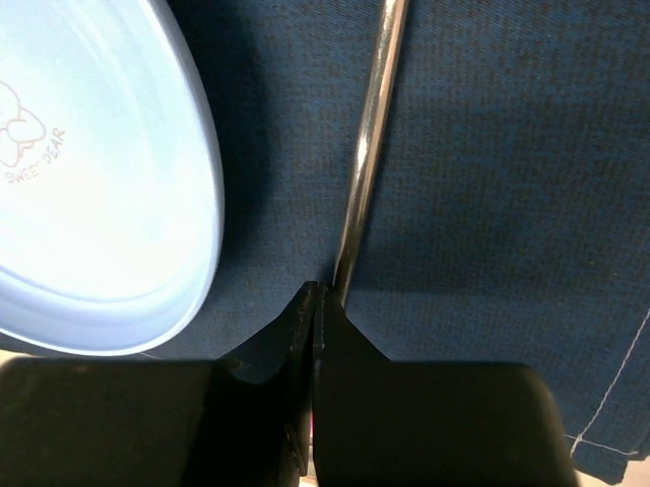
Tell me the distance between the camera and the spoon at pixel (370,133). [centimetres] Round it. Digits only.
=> 11
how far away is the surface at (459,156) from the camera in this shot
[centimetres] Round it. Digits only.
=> 11
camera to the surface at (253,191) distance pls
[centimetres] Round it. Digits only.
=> 14
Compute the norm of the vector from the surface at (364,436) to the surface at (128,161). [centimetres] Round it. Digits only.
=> 14
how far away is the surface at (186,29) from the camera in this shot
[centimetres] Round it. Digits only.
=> 11
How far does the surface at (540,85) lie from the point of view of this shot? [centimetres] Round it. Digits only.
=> 10
